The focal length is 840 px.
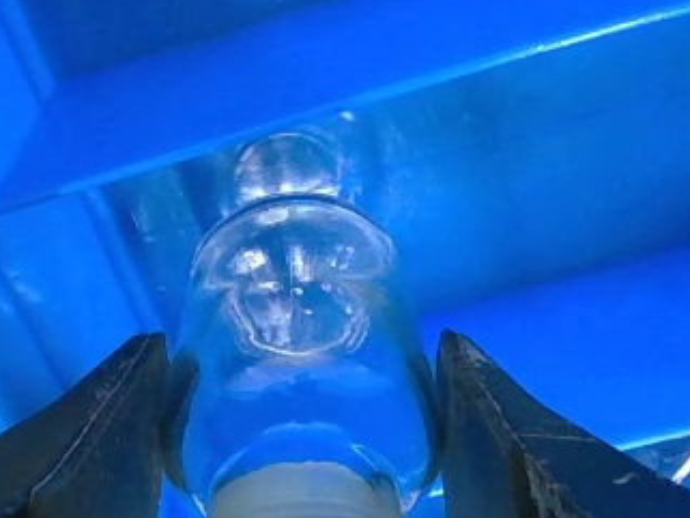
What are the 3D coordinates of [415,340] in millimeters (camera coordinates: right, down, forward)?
(12, 14, 144)

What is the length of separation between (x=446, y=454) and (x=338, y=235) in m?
0.04

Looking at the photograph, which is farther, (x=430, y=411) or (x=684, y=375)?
(x=684, y=375)

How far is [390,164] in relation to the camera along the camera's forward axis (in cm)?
19.4

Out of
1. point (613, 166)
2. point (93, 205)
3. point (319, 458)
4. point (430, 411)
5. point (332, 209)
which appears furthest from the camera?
point (613, 166)

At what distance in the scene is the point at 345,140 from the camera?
19.0cm

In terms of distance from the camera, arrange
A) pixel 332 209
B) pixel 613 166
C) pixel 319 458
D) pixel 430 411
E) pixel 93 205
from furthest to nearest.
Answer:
pixel 613 166
pixel 93 205
pixel 332 209
pixel 430 411
pixel 319 458

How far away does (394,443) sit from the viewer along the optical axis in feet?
0.39

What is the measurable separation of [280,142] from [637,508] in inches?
4.03

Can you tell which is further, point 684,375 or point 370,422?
point 684,375

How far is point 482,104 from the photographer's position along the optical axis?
0.621 feet

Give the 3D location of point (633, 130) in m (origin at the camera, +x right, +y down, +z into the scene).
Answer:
(0.066, -0.030, 0.196)

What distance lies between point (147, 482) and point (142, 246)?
3.45 inches

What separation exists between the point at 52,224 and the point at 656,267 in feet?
0.47

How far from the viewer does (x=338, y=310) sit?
13.5cm

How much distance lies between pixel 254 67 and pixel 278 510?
0.267ft

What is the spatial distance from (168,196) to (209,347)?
68 millimetres

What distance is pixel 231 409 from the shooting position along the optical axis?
0.12m

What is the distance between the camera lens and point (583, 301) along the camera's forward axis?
20.7cm

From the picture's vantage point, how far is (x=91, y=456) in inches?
3.57

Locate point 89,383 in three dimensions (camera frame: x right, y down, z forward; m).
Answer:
(-0.036, 0.017, 0.115)

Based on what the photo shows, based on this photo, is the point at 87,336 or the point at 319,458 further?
the point at 87,336

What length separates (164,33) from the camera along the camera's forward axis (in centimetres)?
17.2
